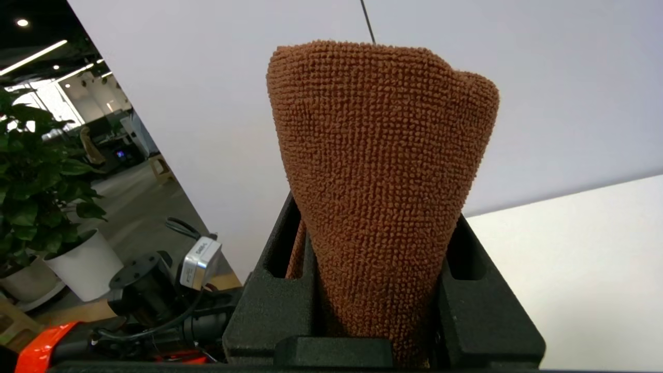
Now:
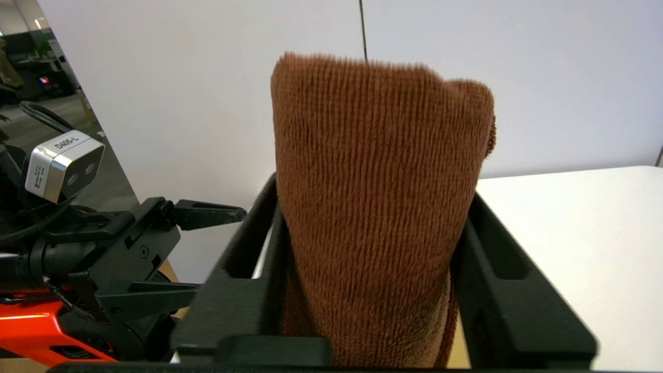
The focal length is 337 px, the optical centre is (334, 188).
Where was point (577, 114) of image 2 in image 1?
[605, 132]
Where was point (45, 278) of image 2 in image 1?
[196, 343]
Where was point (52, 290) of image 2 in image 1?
[201, 351]
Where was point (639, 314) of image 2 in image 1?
out of view
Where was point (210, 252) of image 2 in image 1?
hidden
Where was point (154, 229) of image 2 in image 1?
hidden
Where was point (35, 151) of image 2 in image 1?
[186, 259]
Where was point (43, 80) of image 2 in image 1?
[119, 153]
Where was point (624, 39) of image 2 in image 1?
[634, 62]
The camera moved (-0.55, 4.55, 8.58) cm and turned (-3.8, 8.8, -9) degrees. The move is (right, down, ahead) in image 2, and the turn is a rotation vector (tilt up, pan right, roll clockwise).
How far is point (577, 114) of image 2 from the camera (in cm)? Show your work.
Match in image 1: (605, 132)
Lens distortion: small
With the camera's turn undone = (605, 132) rotated by (3.8, -8.8, 9) degrees = (537, 151)
Parallax in x = 537 - 577 = -40 px
Pixels from centre = 537 - 334 = 203 px
Depth = (focal length * move right - pixels from centre * move ahead) / parallax = (337 * (-0.55) - 203 * 8.58) / (-40) = (-185.35 - 1741.74) / (-40) = -1927.09 / (-40) = 48.2 cm
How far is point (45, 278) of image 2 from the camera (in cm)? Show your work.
Match in image 1: (196, 343)
Lens distortion: small
With the camera's turn undone = (196, 343) rotated by (3.8, -8.8, 9) degrees = (113, 300)
Parallax in x = 113 - 45 = 68 px
Pixels from centre = 113 - 334 = -221 px
Depth = (focal length * move right - pixels from centre * move ahead) / parallax = (337 * (-0.55) - (-221) * 8.58) / 68 = (-185.35 - (-1896.18)) / 68 = 1710.83 / 68 = 25.2 cm
